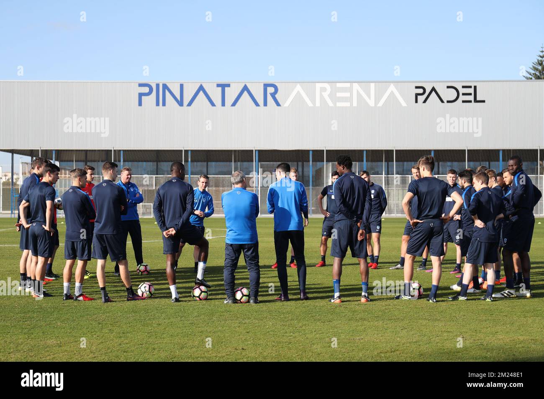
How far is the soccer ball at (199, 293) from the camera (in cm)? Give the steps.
Endpoints: (191, 293), (208, 293)
Real size ≈ 26.9 cm
Size in the image = 208 − 191 = 17 px
Focal length ≈ 520 px
Distance from the camera = focal length × real size / size in the image = 520 × 26.9 / 17 = 822.8 cm
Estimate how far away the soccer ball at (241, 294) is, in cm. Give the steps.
Endpoints: (242, 286), (242, 303)
Real size ≈ 25.4 cm
Size in the image = 303 − 286 = 17 px
Distance from the camera = focal length × real size / size in the image = 520 × 25.4 / 17 = 776.9 cm
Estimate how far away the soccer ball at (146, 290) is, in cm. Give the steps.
Endpoints: (137, 290), (154, 290)
Real size ≈ 28.4 cm
Size in the image = 154 − 137 = 17 px
Distance from the camera = focal length × real size / size in the image = 520 × 28.4 / 17 = 868.7 cm
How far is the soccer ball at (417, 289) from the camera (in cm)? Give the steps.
Endpoints: (416, 281), (416, 299)
Real size ≈ 30.3 cm
Size in the image = 299 − 281 = 18 px
Distance from the camera = focal length × real size / size in the image = 520 × 30.3 / 18 = 875.3 cm
